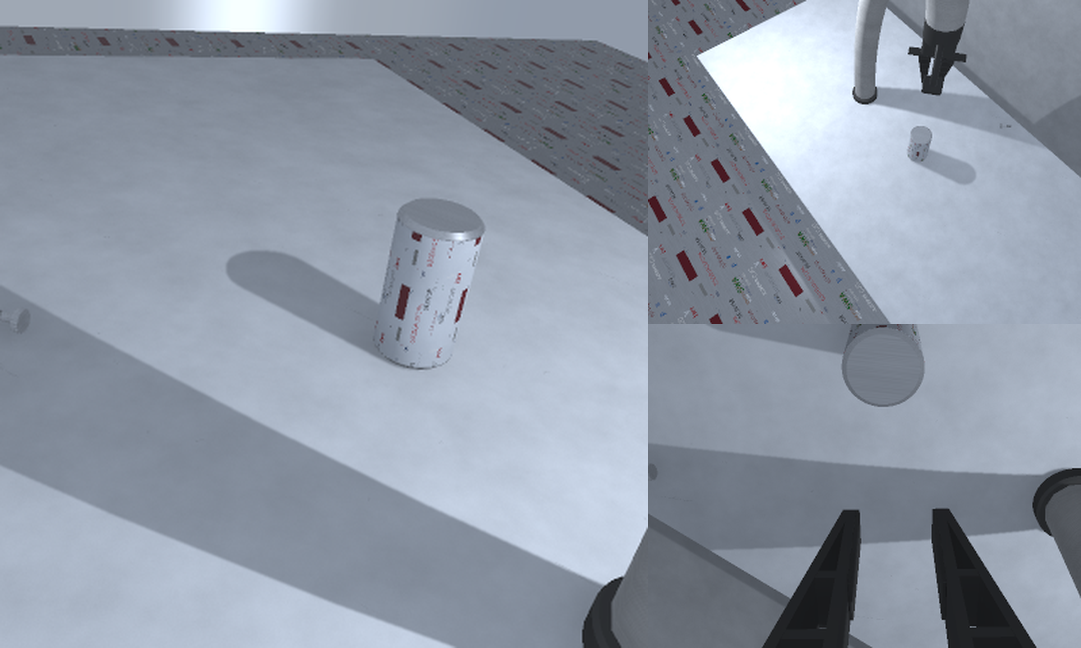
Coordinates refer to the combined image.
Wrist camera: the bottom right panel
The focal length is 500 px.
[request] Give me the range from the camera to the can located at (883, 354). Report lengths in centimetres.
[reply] 38.0 cm
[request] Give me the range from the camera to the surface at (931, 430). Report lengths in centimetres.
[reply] 54.7 cm
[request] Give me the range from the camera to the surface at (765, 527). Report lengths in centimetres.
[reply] 62.6 cm
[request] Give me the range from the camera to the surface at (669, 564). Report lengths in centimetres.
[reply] 79.8 cm
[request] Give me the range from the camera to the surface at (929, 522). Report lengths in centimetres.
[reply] 61.3 cm
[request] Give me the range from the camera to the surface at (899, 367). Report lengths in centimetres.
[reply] 38.5 cm
